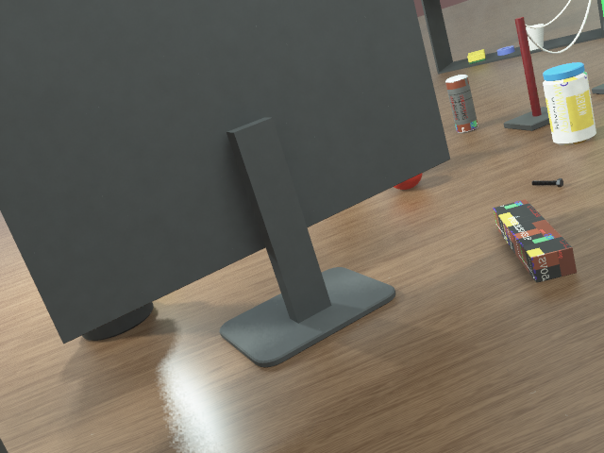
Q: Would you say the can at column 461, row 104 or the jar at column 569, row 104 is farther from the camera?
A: The can
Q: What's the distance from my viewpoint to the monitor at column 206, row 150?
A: ~0.802m
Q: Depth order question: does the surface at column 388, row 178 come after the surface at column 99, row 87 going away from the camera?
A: Yes
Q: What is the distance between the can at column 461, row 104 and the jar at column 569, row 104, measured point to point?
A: ~0.354m
